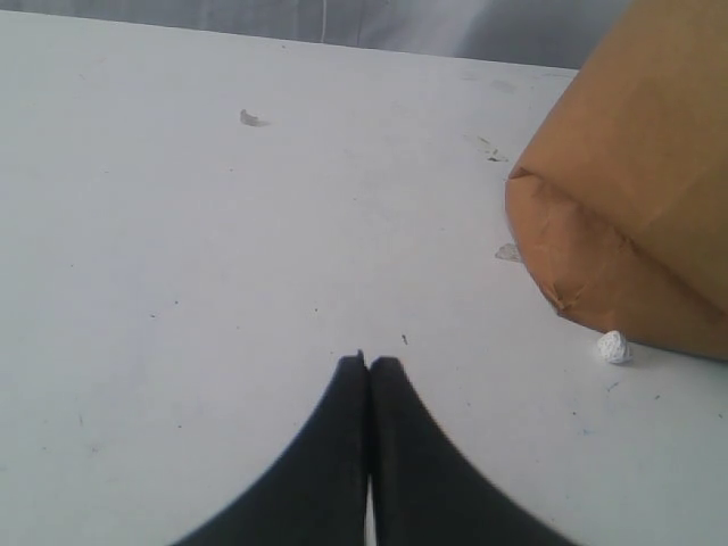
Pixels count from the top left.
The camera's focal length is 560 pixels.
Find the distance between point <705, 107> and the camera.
242 mm.

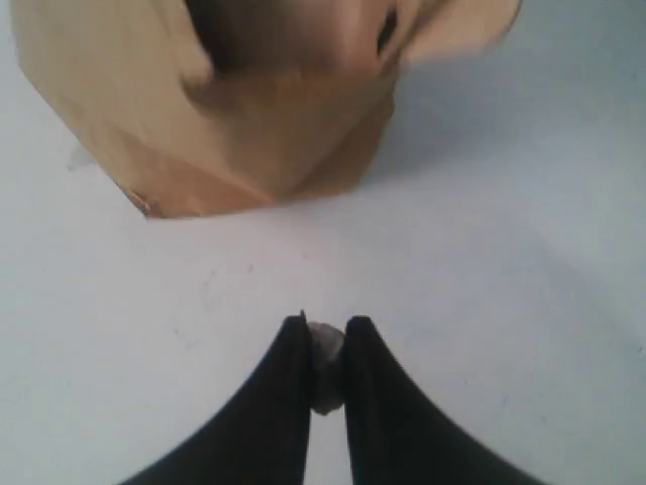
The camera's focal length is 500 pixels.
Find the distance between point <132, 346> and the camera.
283 mm.

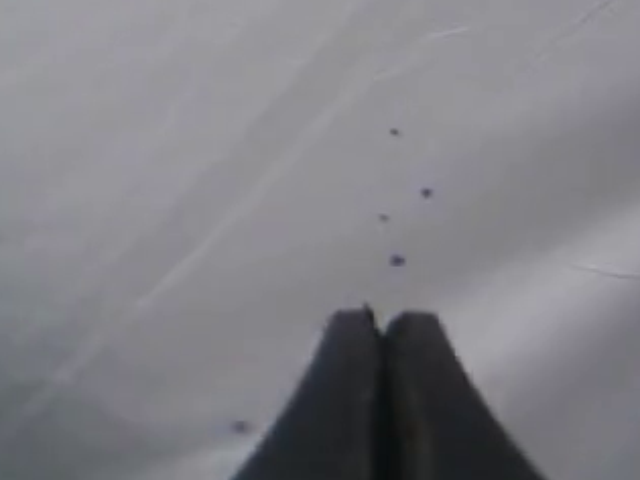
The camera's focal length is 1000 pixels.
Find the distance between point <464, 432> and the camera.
90 mm.

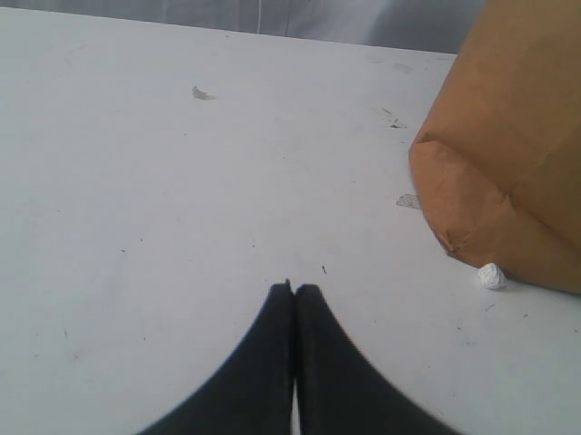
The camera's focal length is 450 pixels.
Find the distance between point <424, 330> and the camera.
297 mm.

